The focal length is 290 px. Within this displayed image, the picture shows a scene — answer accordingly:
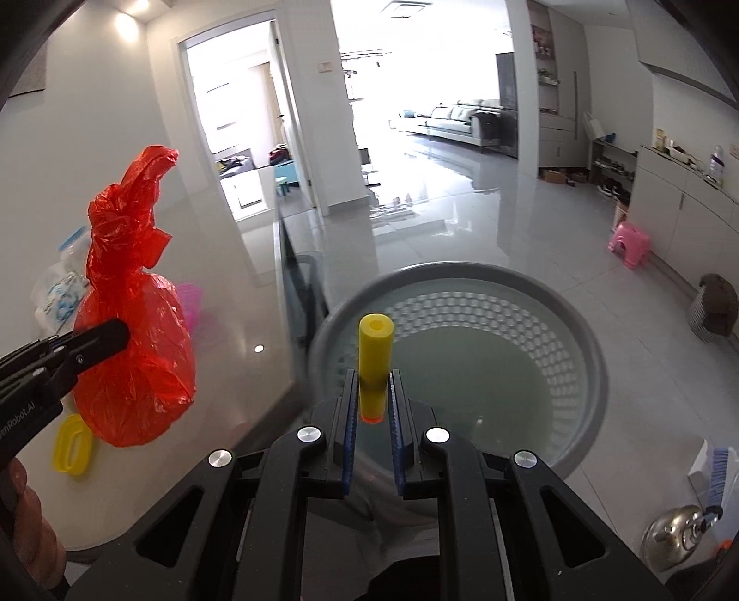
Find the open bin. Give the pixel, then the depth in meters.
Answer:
(577, 333), 0.199 meters

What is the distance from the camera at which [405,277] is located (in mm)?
328

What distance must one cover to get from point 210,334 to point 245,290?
6.9 centimetres

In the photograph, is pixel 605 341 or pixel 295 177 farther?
pixel 295 177

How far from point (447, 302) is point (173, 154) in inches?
11.84

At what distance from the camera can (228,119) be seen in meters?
4.11

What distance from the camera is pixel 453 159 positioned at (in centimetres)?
348.5

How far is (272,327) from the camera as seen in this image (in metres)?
0.24

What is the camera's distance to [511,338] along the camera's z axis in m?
0.29

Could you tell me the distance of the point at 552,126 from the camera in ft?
7.45

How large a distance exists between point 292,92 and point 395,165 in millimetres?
2059

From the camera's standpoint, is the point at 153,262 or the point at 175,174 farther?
the point at 175,174

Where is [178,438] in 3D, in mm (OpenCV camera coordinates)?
(-149, 95, 165)

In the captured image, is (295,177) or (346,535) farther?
(295,177)

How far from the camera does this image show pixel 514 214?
202.2 cm

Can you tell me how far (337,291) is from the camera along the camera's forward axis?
1.54 m

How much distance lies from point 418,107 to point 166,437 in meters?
6.86

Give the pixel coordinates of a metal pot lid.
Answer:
(679, 536)

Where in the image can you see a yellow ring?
(71,444)

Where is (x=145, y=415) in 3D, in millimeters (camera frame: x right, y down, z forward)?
(-135, 59, 120)
